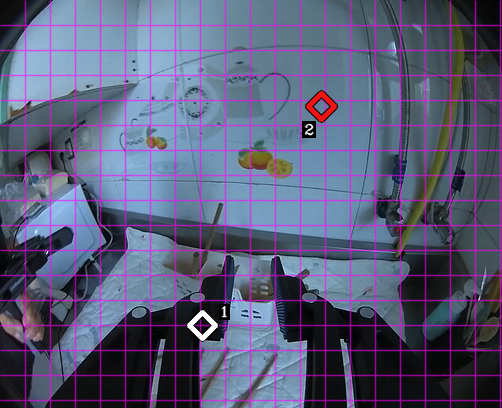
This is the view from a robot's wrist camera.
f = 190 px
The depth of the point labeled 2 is 25.4 cm.
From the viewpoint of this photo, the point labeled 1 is 6.5 cm away.
